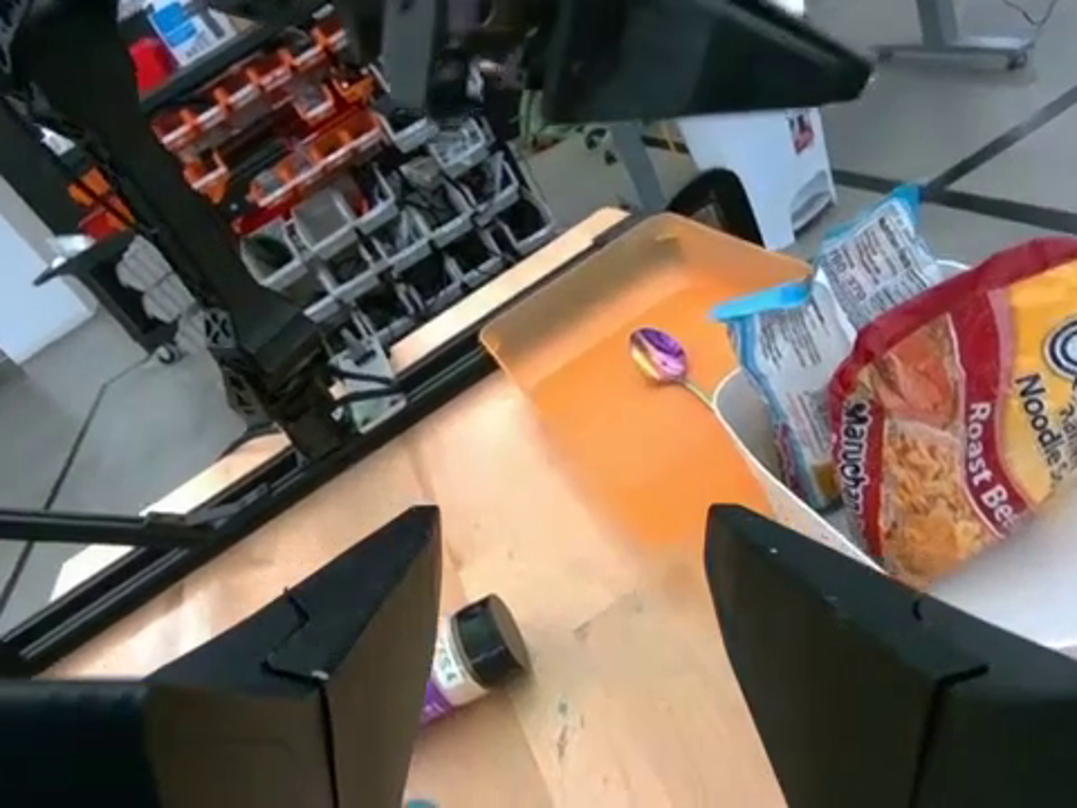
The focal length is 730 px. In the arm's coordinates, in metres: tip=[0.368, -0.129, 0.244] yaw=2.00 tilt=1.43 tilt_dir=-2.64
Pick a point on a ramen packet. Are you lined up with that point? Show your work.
Ramen packet: pixel (970, 380)
Where the gripper would land, going straight down: below the image
Gap right in the image ≈ 0.122 m
Gap up in the image ≈ 0.159 m
Image right, in the arm's axes = (cos(yaw), sin(yaw)) = (cos(2.00), sin(2.00)) = (-0.416, 0.909)
Image up, in the arm's axes = (-sin(yaw), cos(yaw)) = (-0.909, -0.416)
Move = gap right × image right + gap up × image up = 0.122 × (-0.416, 0.909) + 0.159 × (-0.909, -0.416) = (-0.195, 0.045) m
Target = tip + move = (0.368, -0.129) + (-0.195, 0.045) = (0.173, -0.084) m
Length of the move = √((-0.195)² + 0.045²) = 0.200 m
Lined up (within 0.02 m)? 0.200 ≥ 0.02, so no
